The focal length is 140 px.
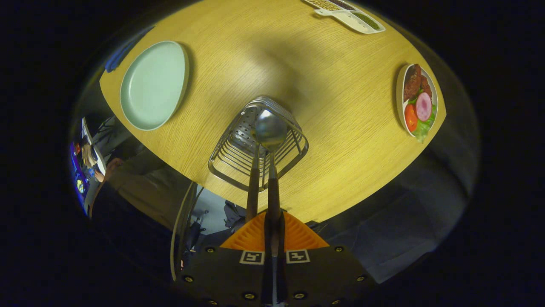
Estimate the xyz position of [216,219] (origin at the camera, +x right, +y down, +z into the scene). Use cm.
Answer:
(-78.6, 96.1, 147.5)

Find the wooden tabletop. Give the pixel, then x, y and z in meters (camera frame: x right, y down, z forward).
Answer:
(332,85), at (0.086, -0.124, 0.173)

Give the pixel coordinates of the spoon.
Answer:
(271, 130)

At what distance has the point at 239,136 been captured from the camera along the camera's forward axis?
213 mm

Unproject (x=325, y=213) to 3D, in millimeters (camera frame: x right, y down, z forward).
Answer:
(155, 210, 379)

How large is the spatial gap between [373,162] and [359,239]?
0.57 meters

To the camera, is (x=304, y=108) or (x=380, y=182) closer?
(x=304, y=108)

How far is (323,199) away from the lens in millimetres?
326

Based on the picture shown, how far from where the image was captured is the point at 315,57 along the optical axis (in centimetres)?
14.7

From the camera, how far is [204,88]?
0.17 meters

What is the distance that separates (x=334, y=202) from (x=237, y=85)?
38.5 centimetres

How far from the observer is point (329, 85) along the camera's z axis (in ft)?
0.57

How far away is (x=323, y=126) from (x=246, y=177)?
0.18 metres

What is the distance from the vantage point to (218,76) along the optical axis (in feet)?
0.53

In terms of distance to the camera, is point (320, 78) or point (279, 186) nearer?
point (320, 78)

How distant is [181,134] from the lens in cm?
20.6

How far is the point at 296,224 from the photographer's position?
0.11 meters

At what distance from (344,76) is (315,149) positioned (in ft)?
0.51

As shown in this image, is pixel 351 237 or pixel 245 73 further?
pixel 351 237

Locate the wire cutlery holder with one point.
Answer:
(231, 154)
